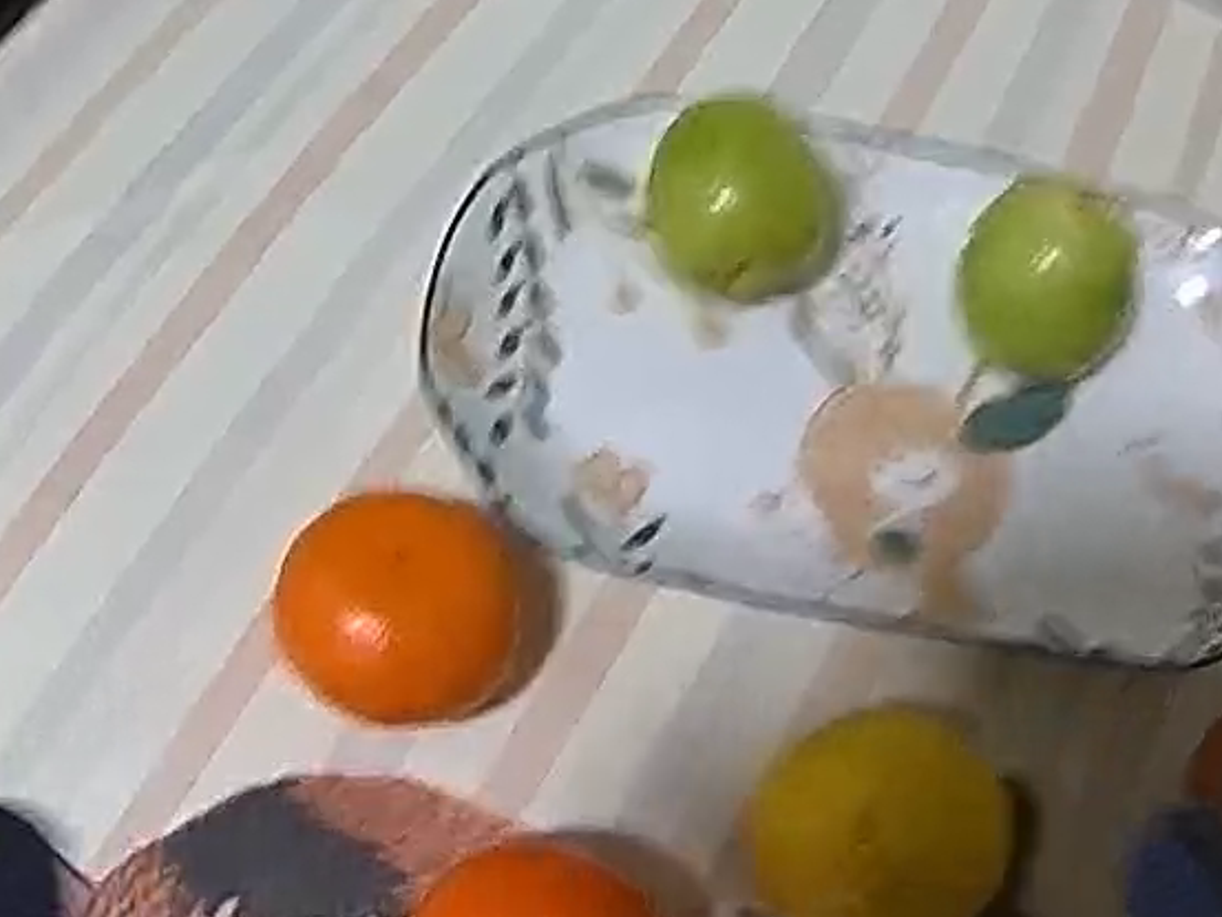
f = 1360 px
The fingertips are 216 millimetres off the work surface.
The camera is 349 millimetres above the work surface.
